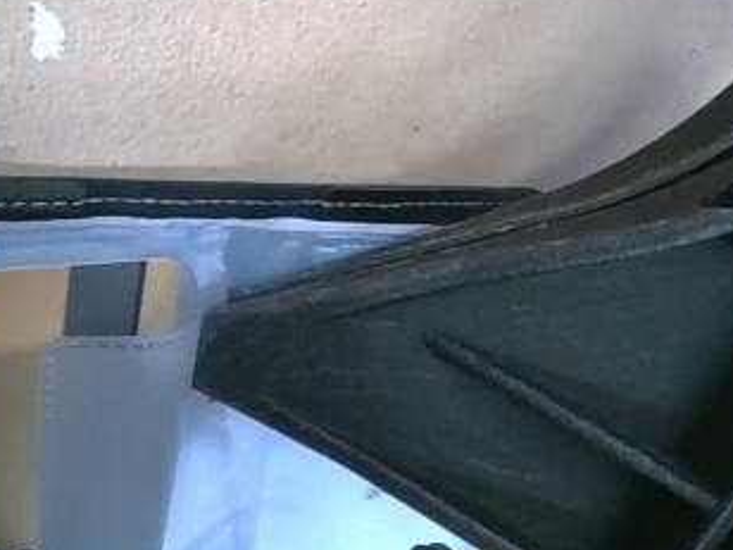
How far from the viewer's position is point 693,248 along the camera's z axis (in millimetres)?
149

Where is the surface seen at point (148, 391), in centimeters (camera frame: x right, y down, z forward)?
(-3.3, 1.8, 15.1)

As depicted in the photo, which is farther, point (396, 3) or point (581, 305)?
point (396, 3)

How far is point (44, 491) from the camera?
0.484 feet

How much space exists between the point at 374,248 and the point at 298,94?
0.027 meters

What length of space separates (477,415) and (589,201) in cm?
3.7

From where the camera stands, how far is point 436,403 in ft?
0.498

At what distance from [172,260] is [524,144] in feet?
0.271

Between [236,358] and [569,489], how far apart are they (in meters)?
0.053

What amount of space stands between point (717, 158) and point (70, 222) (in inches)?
3.79

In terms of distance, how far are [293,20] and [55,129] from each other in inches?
1.66

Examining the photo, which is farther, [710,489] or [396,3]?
[396,3]

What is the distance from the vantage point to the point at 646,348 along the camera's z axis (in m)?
0.150

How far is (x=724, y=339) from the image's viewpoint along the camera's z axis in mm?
150

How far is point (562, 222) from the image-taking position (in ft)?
0.504

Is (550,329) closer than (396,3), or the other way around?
(550,329)

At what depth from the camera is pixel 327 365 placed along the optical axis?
5.94 inches

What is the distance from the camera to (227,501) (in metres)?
0.171

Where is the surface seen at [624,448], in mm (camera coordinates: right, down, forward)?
(37, 25, 149)

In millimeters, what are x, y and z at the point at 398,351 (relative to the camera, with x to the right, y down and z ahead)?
(4, 11, 151)

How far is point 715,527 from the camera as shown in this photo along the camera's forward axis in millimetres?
148
